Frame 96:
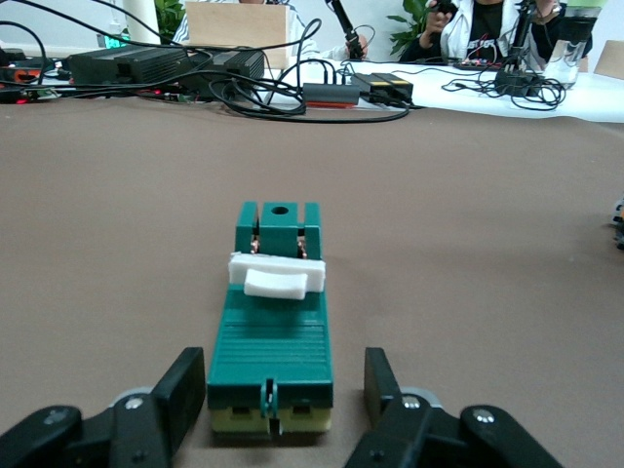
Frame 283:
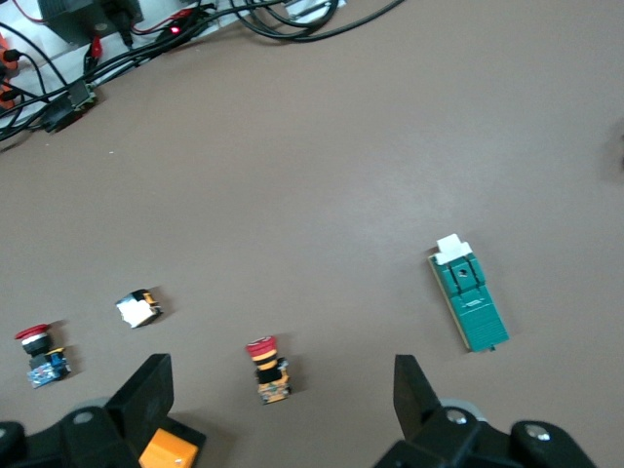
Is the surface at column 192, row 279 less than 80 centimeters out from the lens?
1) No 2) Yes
2)

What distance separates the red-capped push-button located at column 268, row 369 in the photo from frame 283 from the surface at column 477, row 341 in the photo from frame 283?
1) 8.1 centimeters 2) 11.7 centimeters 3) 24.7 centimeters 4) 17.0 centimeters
3)

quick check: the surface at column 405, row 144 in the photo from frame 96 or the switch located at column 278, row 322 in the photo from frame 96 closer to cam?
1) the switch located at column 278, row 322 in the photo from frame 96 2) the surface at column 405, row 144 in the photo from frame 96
1)

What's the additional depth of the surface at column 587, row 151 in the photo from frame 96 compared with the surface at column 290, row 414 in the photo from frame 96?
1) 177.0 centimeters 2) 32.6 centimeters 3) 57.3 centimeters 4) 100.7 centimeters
2)

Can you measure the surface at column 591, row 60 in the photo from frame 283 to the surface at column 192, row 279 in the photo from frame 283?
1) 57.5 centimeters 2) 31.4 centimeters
1)

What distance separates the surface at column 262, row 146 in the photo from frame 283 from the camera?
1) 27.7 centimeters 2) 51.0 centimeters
2)

